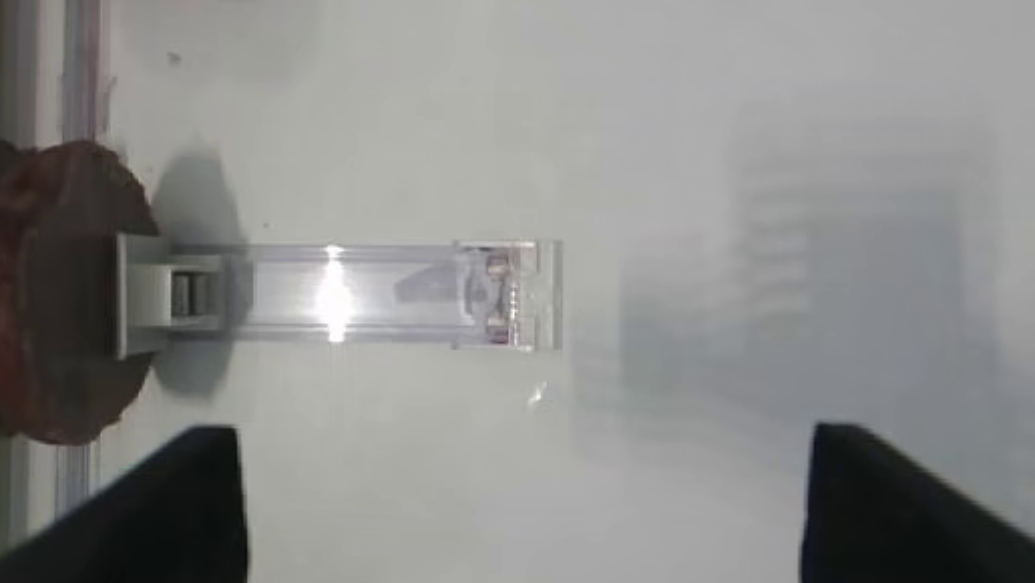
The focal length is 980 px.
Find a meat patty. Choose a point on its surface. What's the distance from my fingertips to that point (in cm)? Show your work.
Where the fingertips would meet: at (522, 487), depth: about 12.2 cm
Meat patty: at (45, 228), depth: about 26.8 cm
Forward = object depth - fingertip depth = 26.8 - 12.2 = 14.6 cm
Right of the fingertips: about -13.0 cm
Down from the fingertips: about -4.1 cm
Distance = sqrt(forward^2 + right^2 + down^2) = sqrt(14.6^2 + (-13.0)^2 + (-4.1)^2) = 20.0 cm
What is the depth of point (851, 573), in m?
0.107
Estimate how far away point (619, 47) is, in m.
0.344
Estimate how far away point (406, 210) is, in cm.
34.7
